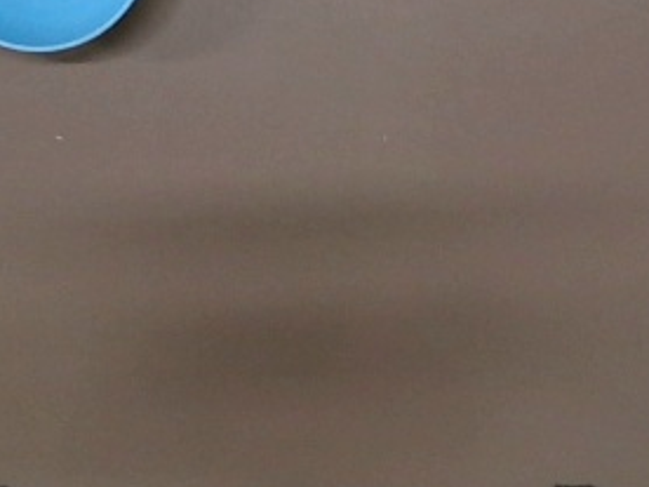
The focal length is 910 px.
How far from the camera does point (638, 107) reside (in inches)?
22.21

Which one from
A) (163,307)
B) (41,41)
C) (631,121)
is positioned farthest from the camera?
(163,307)

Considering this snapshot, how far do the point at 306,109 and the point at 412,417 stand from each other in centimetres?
21.8

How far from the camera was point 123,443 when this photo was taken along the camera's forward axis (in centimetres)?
63.1

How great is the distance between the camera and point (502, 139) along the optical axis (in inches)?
22.48

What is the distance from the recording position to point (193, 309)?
0.605 m

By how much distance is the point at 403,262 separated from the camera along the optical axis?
23.35 inches

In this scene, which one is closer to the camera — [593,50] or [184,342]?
[593,50]

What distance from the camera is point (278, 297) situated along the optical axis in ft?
1.972

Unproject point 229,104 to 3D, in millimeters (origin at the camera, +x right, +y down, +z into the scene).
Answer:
(-60, -88, 568)

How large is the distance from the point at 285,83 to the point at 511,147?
0.485 feet

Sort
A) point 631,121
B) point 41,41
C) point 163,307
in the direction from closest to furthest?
point 41,41 < point 631,121 < point 163,307

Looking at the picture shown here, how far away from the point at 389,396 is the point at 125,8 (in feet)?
0.990

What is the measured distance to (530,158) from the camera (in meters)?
0.574

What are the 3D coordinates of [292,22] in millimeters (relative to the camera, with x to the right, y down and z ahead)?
(-20, -137, 554)

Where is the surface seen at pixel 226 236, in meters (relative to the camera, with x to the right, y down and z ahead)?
(-0.063, -0.006, 0.591)

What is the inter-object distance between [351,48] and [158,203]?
0.518 feet

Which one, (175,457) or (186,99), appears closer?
(186,99)

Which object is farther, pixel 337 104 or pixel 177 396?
pixel 177 396

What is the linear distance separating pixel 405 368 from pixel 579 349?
0.116m

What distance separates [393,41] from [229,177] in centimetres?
13.5

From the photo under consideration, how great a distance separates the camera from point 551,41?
0.554 metres

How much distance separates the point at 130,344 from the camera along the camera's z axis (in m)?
0.612
